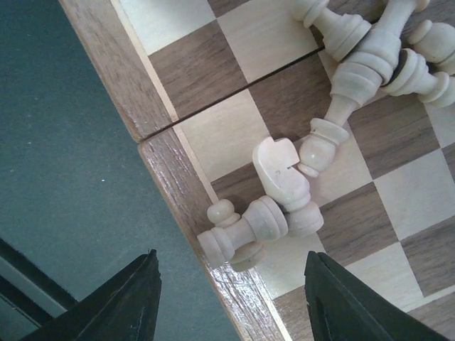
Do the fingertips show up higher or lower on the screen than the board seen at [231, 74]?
Lower.
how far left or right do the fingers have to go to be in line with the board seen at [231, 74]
0.001 meters left.
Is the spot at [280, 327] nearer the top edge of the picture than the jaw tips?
No.
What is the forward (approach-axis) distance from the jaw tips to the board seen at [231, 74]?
Around 0.045 meters.
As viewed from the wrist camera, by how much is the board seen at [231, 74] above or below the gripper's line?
0.058 meters up.
